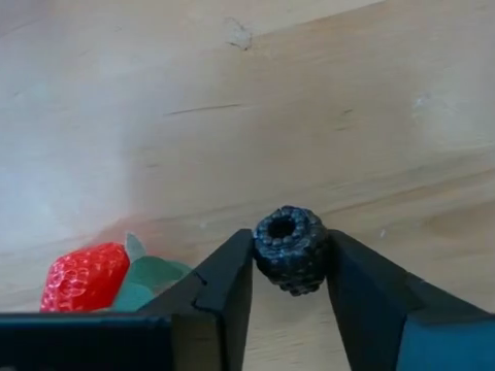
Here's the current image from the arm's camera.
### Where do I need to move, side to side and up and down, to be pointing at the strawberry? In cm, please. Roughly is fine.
left 6 cm; down 0 cm

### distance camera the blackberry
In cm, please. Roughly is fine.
9 cm

